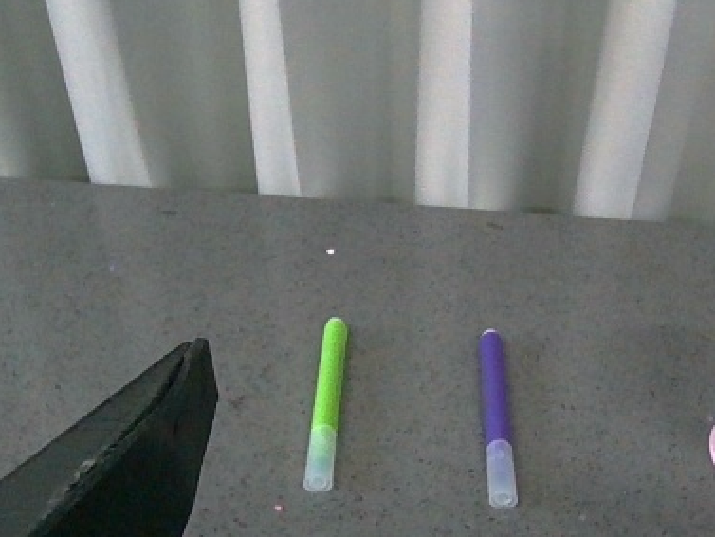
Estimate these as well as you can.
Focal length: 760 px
**Question:** The point at (80, 164) — depth?
**Answer:** 0.74 metres

**Question:** Compute the depth of the point at (643, 177) in camera coordinates.
**Answer:** 0.63 metres

**Question:** Find the real distance, not the image one, between the point at (657, 321) and the point at (67, 300).
**Answer:** 0.43 metres

**Question:** Which sits further from the lens, the point at (585, 431) or the point at (657, 321)?
**Answer:** the point at (657, 321)

**Question:** Camera-to-point at (67, 300) range?
**Answer:** 0.58 metres

